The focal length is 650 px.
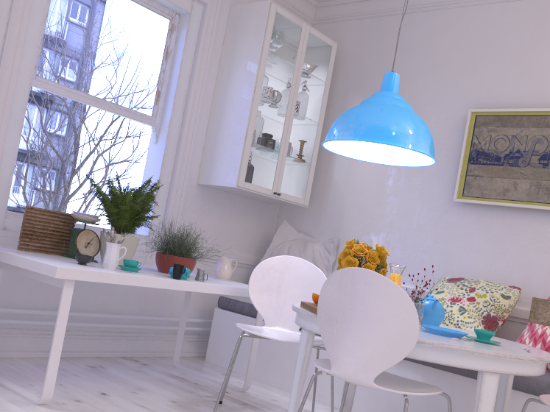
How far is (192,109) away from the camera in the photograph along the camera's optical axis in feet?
15.1

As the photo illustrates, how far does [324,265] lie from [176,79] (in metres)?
1.74

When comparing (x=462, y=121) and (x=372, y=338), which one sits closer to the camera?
(x=372, y=338)

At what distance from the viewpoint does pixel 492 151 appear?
4.24 meters

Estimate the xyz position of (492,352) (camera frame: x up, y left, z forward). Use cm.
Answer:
(-53, -79, 235)

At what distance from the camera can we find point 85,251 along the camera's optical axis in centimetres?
349

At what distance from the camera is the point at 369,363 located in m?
2.29

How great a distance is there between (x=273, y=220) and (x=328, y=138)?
7.39 ft

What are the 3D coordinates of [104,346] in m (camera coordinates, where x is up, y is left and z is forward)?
(-0.91, 1.10, 4.17)

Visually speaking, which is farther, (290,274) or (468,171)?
(468,171)

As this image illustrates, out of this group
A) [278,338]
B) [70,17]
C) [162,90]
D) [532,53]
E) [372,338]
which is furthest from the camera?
[162,90]

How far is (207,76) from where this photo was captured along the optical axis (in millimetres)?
4648

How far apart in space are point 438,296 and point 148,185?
6.07ft

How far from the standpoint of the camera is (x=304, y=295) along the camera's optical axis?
3.52 metres

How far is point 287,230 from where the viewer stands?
514 cm

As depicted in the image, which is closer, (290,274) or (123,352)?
(290,274)

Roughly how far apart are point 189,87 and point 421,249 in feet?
6.46

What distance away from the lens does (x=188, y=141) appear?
458cm

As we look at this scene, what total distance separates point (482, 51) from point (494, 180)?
36.8 inches

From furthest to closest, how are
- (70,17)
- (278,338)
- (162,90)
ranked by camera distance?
(162,90) > (70,17) > (278,338)

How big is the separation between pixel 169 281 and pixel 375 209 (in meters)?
2.04

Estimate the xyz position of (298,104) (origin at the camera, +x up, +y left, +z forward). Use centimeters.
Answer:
(74, -17, 484)

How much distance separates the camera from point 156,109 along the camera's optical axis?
453 centimetres
